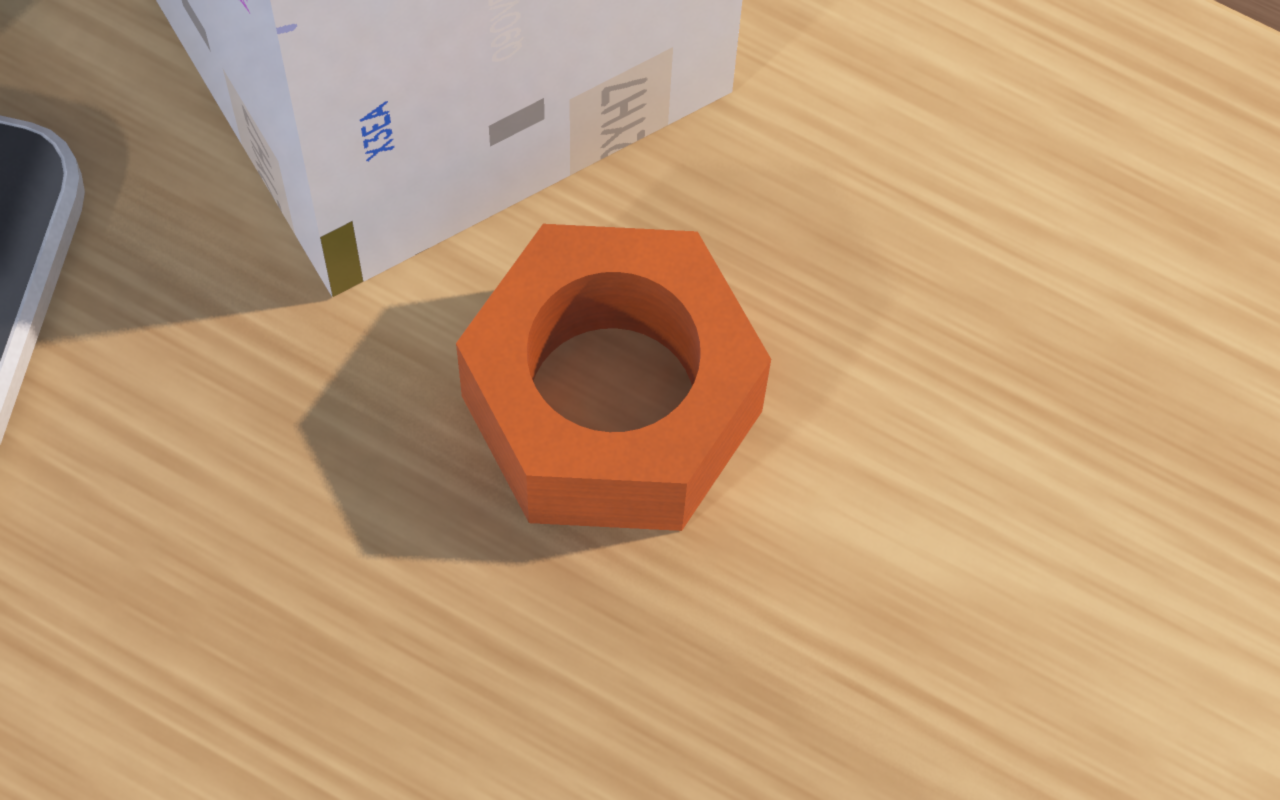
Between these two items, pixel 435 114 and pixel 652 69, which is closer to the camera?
pixel 435 114

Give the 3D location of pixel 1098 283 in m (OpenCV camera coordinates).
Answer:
(0.069, -0.018, 0.407)

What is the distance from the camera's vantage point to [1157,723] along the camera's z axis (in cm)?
38.2

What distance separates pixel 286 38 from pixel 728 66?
96mm

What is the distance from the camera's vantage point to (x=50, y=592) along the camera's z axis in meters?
0.385

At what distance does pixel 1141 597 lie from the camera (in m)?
0.388

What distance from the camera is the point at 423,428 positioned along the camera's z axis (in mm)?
396

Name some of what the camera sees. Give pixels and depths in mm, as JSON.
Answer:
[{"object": "nut", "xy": [637, 298], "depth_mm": 391}]

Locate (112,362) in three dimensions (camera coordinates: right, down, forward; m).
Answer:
(-0.078, -0.006, 0.399)

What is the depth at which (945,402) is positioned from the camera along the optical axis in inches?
15.71

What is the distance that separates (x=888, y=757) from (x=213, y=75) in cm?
14.1

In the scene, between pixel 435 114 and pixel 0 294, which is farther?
pixel 0 294

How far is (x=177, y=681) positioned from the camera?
0.381 m

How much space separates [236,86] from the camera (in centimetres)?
38.5

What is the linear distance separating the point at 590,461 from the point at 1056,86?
0.337ft

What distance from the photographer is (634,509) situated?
0.383 m

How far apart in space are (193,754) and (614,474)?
0.071 meters
